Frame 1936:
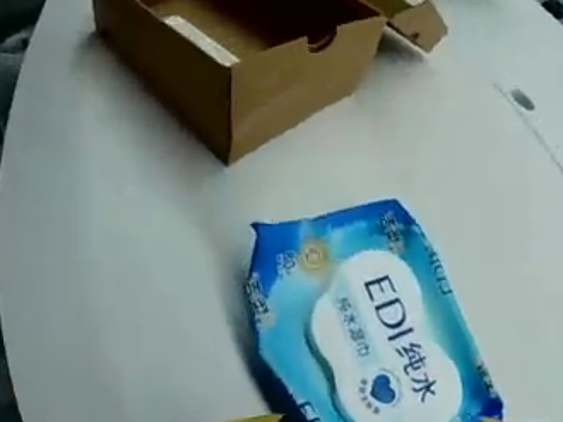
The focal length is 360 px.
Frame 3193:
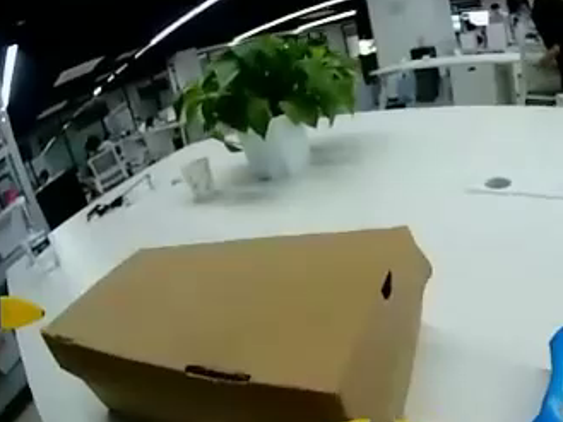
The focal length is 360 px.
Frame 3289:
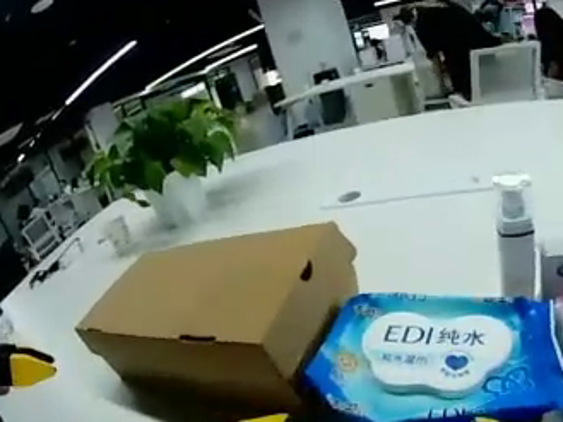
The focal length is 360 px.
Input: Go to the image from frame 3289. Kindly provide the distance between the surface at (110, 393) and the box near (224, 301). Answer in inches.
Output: 10.0 inches
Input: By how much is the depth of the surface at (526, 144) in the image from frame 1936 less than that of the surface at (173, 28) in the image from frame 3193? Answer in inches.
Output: 196.3 inches
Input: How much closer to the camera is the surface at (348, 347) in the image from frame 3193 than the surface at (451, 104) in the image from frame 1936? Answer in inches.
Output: 8.3 inches
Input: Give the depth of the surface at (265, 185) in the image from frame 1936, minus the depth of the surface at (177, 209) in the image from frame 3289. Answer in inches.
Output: -23.2 inches
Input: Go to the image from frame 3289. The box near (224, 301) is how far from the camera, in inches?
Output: 10.9 inches
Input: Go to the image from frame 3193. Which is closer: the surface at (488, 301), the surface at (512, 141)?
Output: The surface at (488, 301)
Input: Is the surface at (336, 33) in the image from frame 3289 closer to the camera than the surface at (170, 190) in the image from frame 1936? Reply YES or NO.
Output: NO
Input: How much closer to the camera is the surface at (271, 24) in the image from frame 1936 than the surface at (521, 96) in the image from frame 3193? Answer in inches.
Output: 84.3 inches
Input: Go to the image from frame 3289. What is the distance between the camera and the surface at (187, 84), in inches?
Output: 239.5 inches
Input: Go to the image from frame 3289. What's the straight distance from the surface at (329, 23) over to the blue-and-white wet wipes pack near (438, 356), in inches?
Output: 237.1 inches
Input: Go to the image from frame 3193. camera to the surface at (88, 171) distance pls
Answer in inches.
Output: 185.3 inches
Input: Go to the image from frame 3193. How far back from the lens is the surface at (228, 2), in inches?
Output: 208.0 inches
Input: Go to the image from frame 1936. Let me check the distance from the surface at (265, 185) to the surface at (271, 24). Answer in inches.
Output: 8.3 inches
